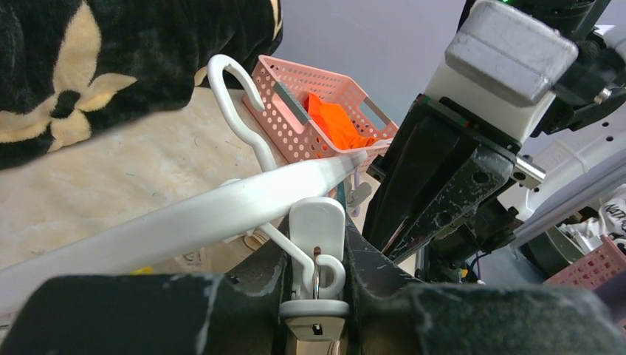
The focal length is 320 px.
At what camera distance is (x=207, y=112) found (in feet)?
1.498

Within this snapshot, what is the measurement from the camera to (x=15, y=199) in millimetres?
239

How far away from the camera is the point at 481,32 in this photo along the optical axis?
122 mm

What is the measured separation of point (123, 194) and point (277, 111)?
10.05 inches

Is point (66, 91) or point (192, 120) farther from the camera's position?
point (192, 120)

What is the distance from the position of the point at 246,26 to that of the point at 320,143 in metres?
0.206

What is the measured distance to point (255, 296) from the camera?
0.053m

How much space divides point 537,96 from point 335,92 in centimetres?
60.4

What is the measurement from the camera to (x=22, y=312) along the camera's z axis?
3.1 centimetres

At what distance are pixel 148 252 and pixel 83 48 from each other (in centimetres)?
22.6

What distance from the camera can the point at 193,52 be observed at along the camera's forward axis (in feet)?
1.192

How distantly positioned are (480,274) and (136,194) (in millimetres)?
601

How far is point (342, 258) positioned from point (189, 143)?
34.3cm

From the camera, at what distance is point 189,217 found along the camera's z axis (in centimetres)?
8.5

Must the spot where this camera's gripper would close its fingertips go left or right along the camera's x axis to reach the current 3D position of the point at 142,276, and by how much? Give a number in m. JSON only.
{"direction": "left", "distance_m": 0.019}

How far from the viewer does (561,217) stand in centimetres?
76.6

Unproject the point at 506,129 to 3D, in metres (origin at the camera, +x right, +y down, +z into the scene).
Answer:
(0.098, -0.025, 0.164)

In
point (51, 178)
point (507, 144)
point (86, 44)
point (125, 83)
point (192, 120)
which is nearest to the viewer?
point (507, 144)

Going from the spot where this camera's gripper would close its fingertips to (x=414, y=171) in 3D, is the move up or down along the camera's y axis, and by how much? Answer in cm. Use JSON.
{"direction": "up", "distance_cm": 2.3}

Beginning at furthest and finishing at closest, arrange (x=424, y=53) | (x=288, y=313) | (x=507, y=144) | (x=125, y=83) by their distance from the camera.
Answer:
(x=424, y=53) > (x=125, y=83) > (x=507, y=144) > (x=288, y=313)

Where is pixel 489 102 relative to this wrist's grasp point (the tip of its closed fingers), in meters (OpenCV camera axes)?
(0.086, -0.057, 0.010)

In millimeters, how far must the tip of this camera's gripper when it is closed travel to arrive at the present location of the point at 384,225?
63

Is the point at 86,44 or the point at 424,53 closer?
the point at 86,44

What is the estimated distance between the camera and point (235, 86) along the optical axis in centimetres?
54.3

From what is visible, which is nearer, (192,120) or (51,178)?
(51,178)

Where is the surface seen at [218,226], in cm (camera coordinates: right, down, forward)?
(-2.7, 1.3, 8.7)

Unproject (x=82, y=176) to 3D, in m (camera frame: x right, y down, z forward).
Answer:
(-0.210, -0.001, 0.281)
